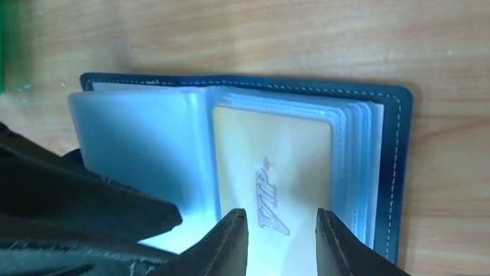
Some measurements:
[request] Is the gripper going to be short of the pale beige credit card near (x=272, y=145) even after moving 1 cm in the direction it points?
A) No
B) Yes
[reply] B
